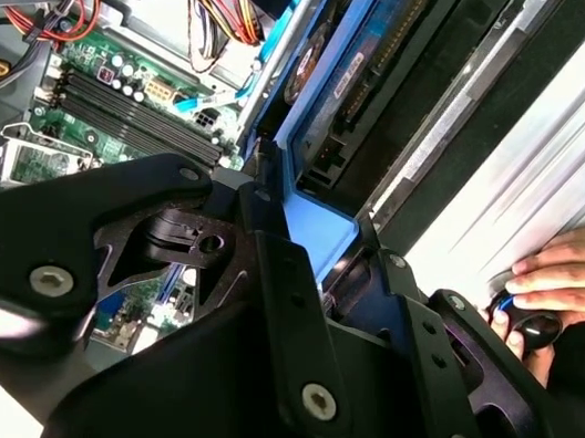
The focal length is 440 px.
farther from camera: the surface at (315,390) than the surface at (426,178)?
Answer: No.
How far does the camera sit from the surface at (33,111), in mm?
Answer: 348
i need the depth for the surface at (57,285)
(Unit: mm)
Answer: 64
how far away is the surface at (581,30) from the camera in this shot
(Unit: mm)
Answer: 170
Say the depth of the surface at (242,49). (Unit: mm)
Answer: 330
The surface at (315,390) is how far from the surface at (125,147), in mm?
Answer: 340
Estimate the distance from the camera to the surface at (125,147). (Unit: mm)
Answer: 362
Say how far the surface at (426,178) is from the surface at (581,30). (Unit: mm)
Answer: 81
